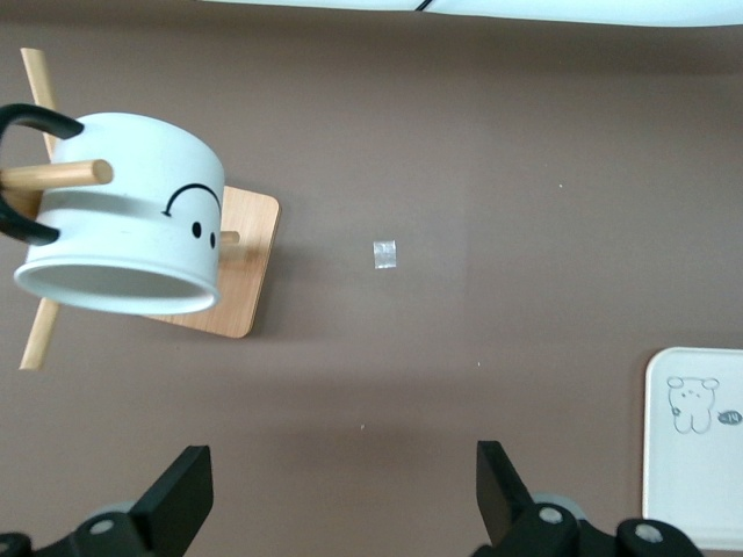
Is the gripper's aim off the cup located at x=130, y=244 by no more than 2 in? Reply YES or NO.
NO
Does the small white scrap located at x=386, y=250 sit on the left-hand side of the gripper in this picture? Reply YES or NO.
NO
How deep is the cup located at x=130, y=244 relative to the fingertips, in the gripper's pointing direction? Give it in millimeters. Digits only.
48
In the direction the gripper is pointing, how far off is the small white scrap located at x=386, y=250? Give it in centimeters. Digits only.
34.8
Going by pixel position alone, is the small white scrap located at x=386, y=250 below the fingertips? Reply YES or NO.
NO
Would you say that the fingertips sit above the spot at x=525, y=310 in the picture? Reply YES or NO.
NO
